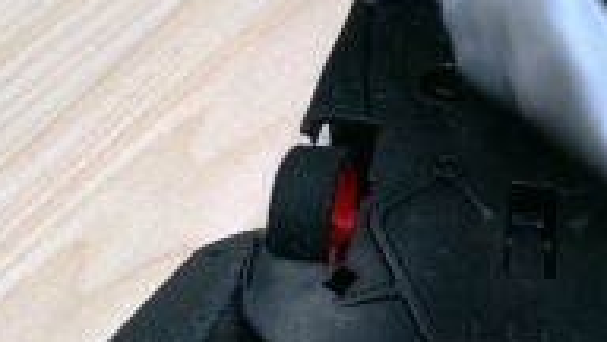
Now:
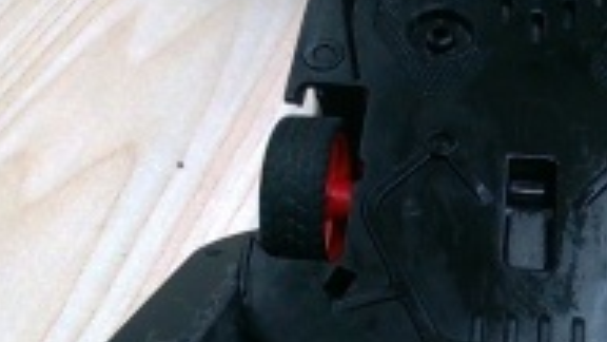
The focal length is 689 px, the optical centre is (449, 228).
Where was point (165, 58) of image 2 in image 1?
[228, 164]
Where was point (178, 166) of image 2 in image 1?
hidden
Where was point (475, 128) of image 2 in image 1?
moved
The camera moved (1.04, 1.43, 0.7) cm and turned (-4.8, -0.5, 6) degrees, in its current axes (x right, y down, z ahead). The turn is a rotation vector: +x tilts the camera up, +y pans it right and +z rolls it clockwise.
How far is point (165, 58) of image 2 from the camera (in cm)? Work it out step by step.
In image 1: (228, 164)
Lens distortion: small
Without the rotation = (228, 164) rotated by (4.8, 0.5, -6) degrees = (224, 129)
Parallax in y = 129 − 58 = 71 px
Pixels from centre = 129 − 228 = -99 px
Depth = (focal length × move down − pixels from centre × move ahead) / parallax = (689 × 1.43 − (-99) × 0.7) / 71 = (985.27 − (-69.3)) / 71 = 1054.57 / 71 = 14.9 cm
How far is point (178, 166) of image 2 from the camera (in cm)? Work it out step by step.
In image 1: hidden, so can't triangulate
Depth ≈ 13.4 cm
